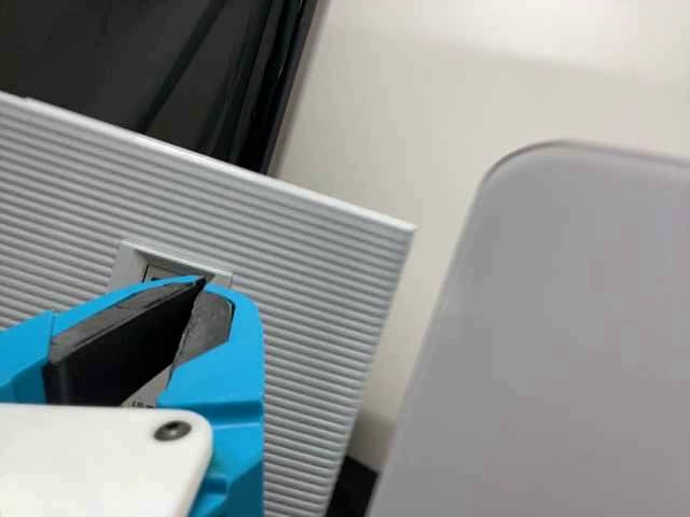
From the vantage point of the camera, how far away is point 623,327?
249 mm

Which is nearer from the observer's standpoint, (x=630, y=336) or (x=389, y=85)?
(x=630, y=336)

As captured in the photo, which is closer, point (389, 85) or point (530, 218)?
point (530, 218)

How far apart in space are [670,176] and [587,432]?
13.7 cm

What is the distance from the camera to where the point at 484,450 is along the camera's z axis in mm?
273

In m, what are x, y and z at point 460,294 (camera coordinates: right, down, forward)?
(0.066, 0.021, 0.274)

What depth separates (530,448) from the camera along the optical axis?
0.265 metres

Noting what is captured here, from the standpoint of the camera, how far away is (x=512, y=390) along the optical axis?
26.6 centimetres

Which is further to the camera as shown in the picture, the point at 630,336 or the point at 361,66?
the point at 361,66

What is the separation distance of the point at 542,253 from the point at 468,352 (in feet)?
0.222

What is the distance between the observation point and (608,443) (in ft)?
0.830

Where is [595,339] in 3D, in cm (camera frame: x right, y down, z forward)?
(13.0, 4.3, 25.3)

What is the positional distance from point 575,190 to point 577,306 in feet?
0.200

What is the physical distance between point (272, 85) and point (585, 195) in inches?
33.86

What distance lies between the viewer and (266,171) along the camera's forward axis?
3.394 ft

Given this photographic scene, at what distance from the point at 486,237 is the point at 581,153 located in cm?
6.4

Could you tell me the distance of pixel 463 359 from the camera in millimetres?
274

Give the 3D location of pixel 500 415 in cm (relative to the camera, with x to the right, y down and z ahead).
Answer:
(8.6, 8.7, 26.9)

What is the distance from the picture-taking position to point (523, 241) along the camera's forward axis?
26.4 centimetres

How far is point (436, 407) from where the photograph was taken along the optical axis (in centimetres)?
28.0

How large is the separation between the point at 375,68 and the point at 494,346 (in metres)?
0.805
